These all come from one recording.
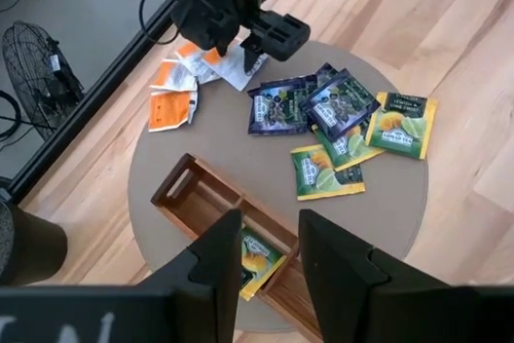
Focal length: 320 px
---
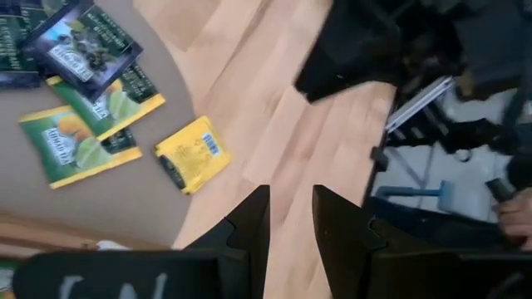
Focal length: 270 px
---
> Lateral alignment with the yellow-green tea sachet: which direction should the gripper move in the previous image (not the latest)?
right
